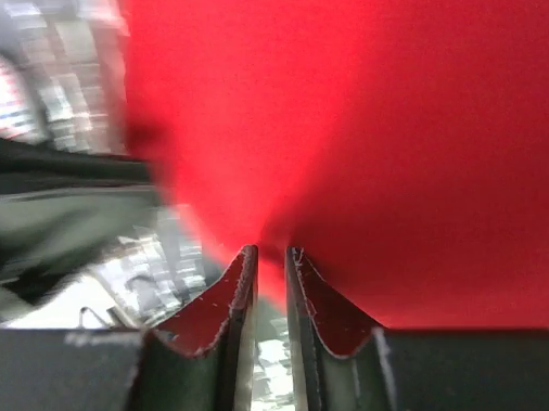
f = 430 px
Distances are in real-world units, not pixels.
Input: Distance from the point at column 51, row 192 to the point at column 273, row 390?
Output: 20.5 centimeters
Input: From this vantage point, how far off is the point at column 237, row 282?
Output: 11.1 centimeters
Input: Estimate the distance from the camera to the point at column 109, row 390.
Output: 3.6 centimeters
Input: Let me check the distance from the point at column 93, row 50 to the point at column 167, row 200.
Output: 13.9 centimeters
